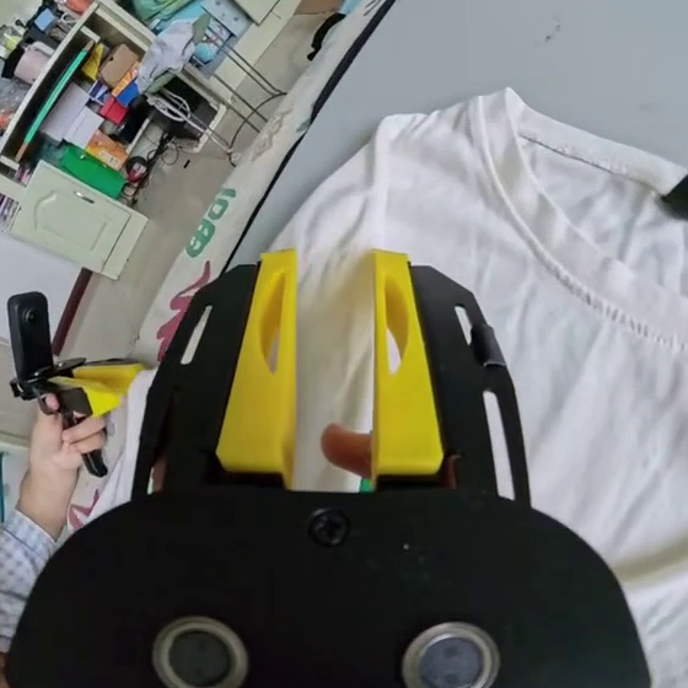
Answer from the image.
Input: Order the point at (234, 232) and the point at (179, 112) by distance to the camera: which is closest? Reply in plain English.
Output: That would be the point at (234, 232).
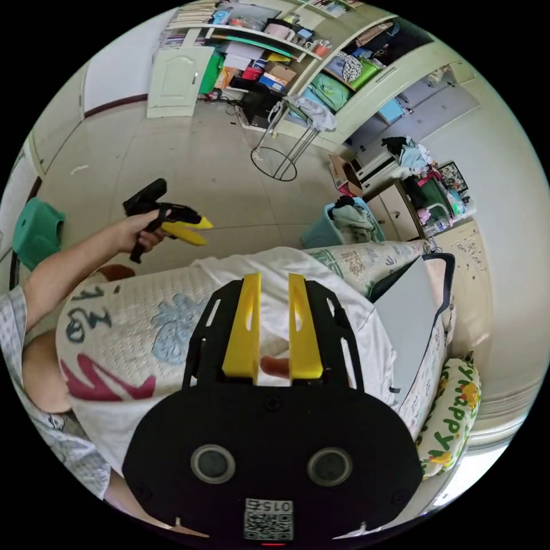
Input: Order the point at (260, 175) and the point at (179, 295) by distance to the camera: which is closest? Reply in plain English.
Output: That would be the point at (179, 295).
